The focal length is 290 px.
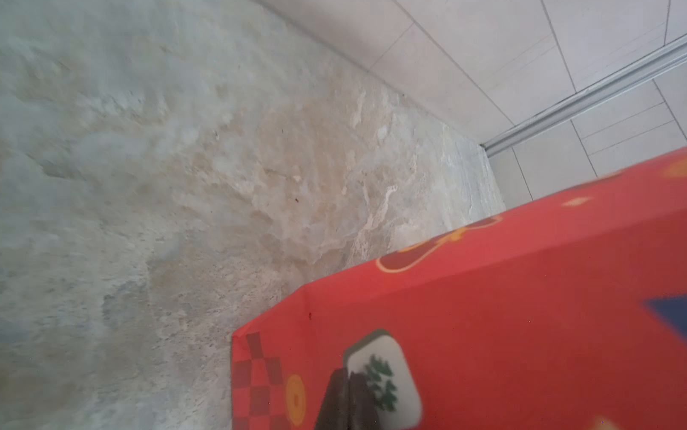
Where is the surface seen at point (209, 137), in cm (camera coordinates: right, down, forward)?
(-8.4, -4.6, 18.0)

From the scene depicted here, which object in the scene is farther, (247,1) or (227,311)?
(247,1)

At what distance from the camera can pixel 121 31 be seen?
162 mm

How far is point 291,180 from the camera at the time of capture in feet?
0.710

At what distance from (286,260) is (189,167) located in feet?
0.259

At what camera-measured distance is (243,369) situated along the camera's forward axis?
140 millimetres

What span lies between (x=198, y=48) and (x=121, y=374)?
0.604 ft

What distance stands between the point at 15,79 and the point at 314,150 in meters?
0.168

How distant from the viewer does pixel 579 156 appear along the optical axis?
61.4cm

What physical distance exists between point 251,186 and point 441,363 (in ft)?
0.511

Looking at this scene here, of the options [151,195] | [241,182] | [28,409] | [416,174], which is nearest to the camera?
[28,409]

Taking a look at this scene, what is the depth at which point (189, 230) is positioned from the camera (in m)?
0.155

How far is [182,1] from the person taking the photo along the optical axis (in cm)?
19.7

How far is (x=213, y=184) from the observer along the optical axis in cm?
17.3

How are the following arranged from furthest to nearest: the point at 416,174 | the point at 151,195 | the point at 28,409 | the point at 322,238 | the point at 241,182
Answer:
the point at 416,174
the point at 322,238
the point at 241,182
the point at 151,195
the point at 28,409

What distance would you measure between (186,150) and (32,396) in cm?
11.8

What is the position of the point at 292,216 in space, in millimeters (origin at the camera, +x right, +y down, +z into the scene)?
(-37, 1, 207)

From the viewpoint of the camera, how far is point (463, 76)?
49.7cm

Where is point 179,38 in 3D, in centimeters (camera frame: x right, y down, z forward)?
(-10.7, -10.7, 18.7)

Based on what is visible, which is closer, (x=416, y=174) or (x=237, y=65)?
(x=237, y=65)

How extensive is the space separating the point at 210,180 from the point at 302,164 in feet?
0.250

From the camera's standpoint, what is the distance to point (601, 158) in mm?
590

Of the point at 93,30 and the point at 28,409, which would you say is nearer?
the point at 28,409
